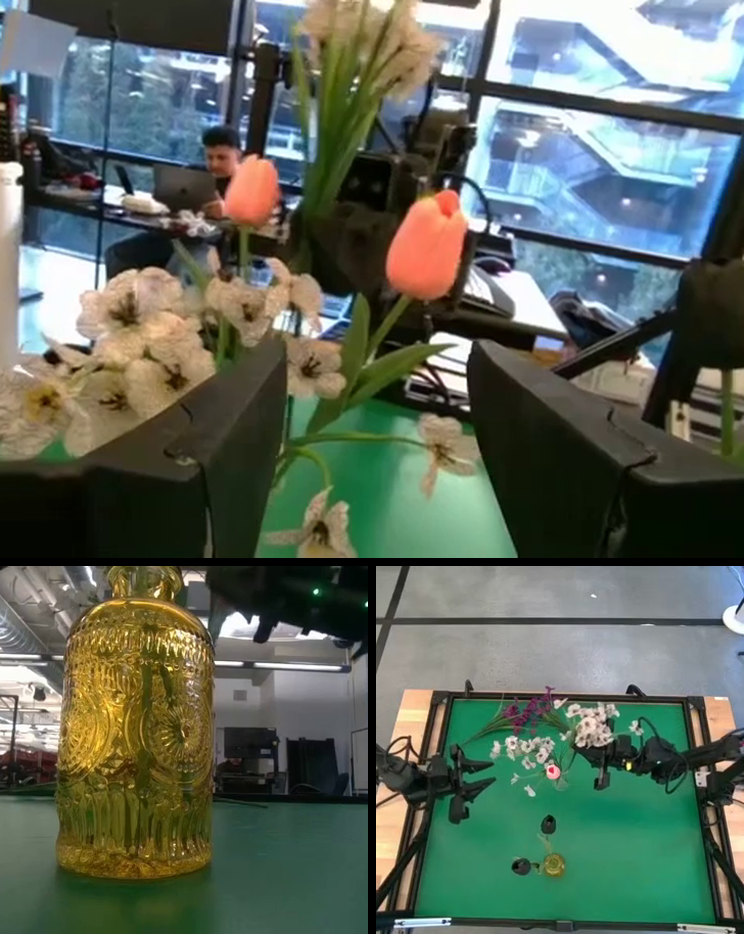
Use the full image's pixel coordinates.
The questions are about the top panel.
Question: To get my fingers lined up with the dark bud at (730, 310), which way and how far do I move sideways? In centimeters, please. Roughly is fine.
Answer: right 15 centimeters

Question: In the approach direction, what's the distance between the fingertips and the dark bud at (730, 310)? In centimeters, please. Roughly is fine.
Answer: 9 centimeters

